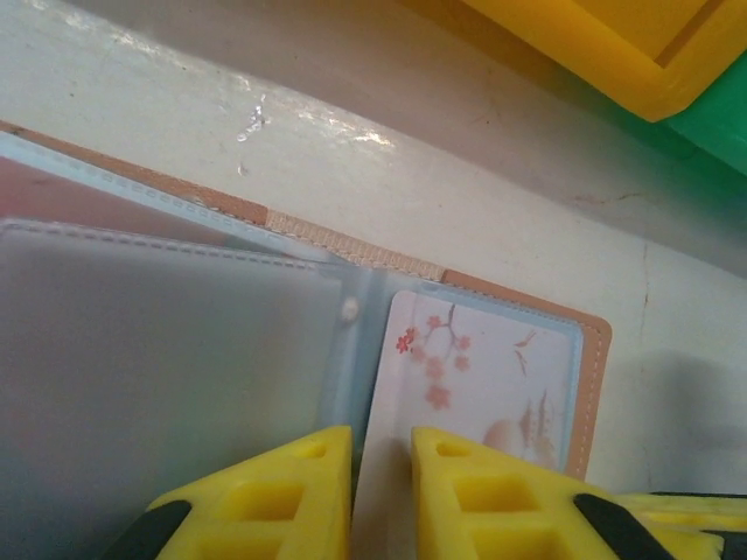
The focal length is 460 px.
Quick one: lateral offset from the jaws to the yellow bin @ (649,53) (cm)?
Right: 6.0 cm.

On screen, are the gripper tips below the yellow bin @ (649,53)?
Yes.

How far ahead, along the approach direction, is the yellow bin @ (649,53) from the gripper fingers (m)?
Approx. 0.045 m.

